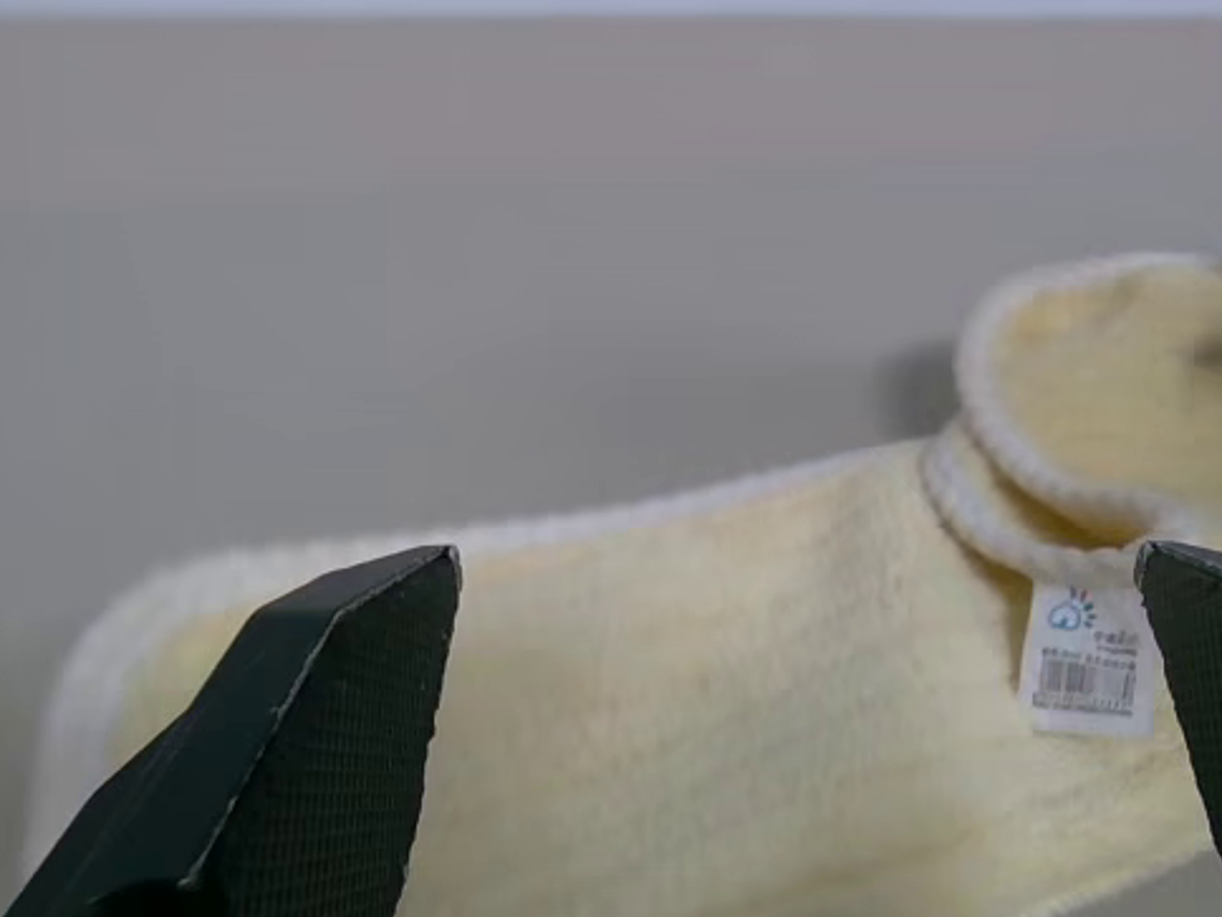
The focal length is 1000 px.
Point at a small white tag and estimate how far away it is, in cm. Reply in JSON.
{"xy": [1086, 658], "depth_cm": 19.7}
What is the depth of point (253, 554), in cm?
20.7
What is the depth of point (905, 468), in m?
0.237
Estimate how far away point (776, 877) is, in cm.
16.7
